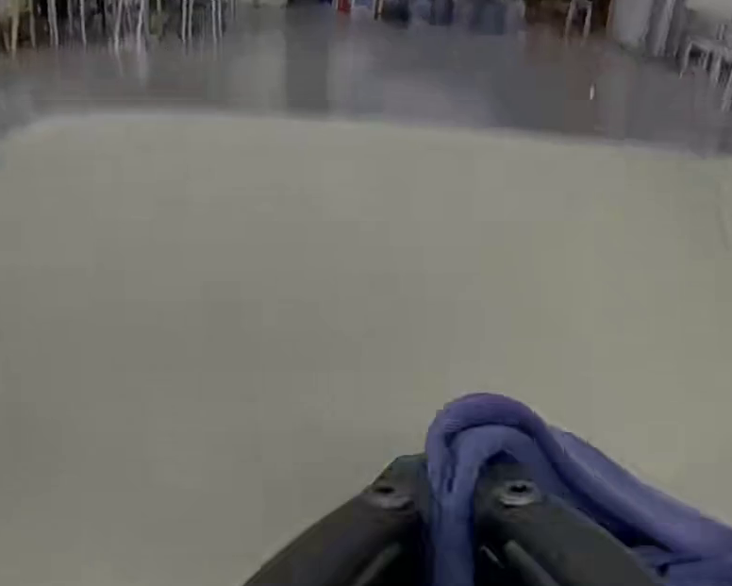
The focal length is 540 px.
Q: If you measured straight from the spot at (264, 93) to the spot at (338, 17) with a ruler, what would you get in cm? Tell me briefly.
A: Estimated: 336 cm.
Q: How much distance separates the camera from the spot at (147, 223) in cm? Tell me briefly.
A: 78 cm, roughly.
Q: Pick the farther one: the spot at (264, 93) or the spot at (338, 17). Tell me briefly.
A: Looks like the spot at (338, 17).
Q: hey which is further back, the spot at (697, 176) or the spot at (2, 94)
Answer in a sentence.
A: The farther one is the spot at (2, 94).
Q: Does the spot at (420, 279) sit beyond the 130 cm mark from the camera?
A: no
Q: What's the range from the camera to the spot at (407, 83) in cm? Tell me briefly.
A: Estimated at 356 cm.
